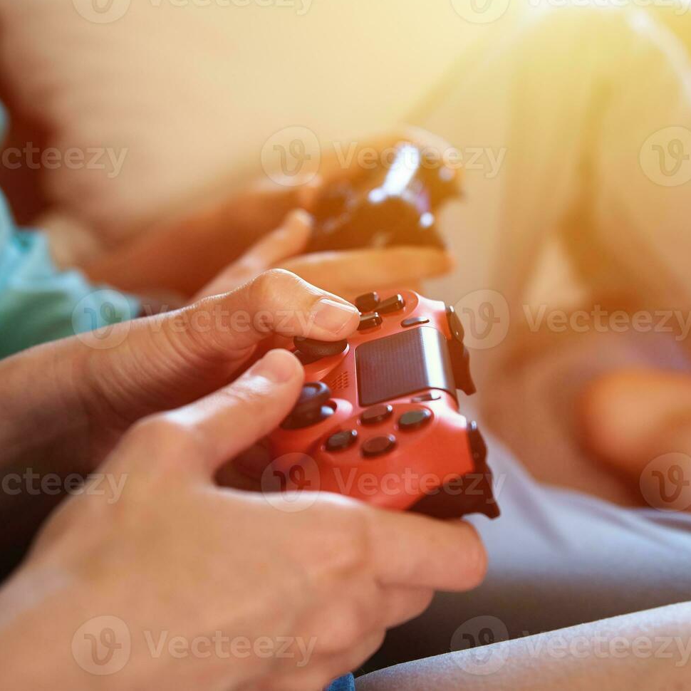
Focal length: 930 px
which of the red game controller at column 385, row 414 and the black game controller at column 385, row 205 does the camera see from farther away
The black game controller.
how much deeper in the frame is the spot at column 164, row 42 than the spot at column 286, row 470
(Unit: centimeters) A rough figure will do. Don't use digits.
Fifty centimetres.
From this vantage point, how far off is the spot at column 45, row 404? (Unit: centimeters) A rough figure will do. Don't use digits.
Fifty-seven centimetres.
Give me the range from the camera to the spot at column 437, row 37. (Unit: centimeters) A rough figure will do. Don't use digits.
One hundred two centimetres.
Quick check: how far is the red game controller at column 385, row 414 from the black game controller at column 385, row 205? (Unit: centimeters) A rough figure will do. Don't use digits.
Twenty-nine centimetres.
